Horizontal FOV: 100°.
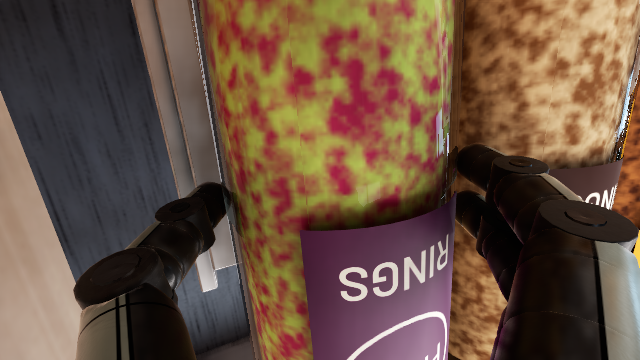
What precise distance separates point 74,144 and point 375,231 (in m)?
1.742

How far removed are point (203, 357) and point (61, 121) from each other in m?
1.616

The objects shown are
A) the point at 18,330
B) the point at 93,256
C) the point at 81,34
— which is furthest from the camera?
the point at 93,256

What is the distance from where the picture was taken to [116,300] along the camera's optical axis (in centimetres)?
6.5

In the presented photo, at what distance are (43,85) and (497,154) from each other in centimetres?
179.0

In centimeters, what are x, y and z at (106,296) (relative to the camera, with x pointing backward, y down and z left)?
(-6.8, 2.9, 5.4)

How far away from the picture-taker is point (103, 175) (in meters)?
1.393

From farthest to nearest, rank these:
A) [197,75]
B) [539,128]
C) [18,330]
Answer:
[18,330] > [197,75] > [539,128]

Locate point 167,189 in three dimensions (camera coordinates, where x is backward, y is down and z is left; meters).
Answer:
(-1.521, 0.054, 0.860)

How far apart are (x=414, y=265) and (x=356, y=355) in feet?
0.135

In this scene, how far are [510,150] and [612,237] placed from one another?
0.309 ft

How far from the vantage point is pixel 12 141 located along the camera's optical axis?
0.373 metres

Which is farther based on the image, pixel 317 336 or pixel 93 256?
pixel 93 256

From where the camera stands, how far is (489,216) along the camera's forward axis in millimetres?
106

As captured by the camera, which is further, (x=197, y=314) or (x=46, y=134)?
(x=197, y=314)

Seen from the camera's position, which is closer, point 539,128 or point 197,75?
point 539,128

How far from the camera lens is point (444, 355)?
5.07 inches

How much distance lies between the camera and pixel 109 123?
1.352 meters

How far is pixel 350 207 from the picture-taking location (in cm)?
9.1

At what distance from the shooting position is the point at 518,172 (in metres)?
0.088

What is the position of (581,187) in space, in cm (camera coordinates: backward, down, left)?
(-13.4, 0.4, -13.0)

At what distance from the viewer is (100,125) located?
4.398ft

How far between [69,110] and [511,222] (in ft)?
5.796
